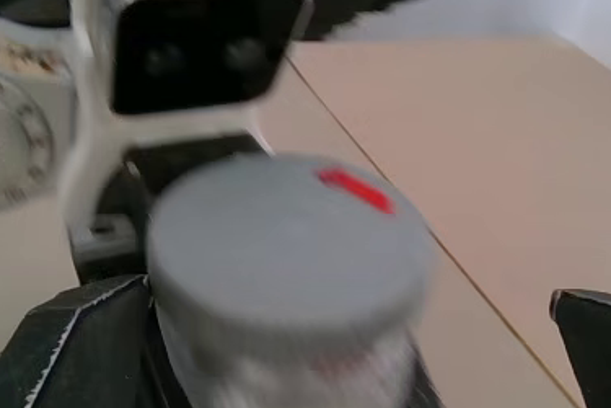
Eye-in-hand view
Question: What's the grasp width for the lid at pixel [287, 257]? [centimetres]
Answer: 4.6 centimetres

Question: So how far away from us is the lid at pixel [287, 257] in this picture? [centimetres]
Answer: 10.1 centimetres

